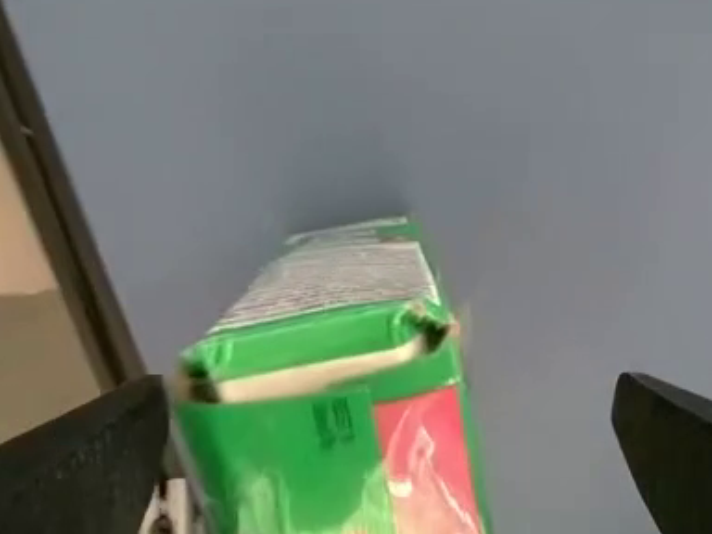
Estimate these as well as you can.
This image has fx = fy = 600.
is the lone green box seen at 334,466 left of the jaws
yep
